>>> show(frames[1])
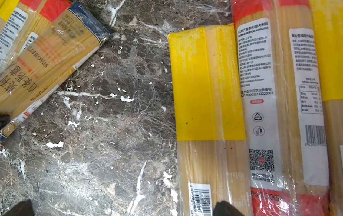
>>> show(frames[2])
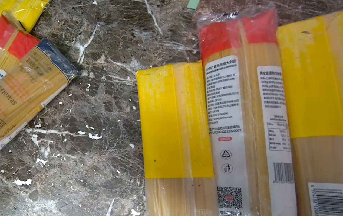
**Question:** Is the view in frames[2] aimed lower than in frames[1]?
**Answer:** no

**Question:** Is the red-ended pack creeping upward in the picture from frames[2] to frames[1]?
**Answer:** yes

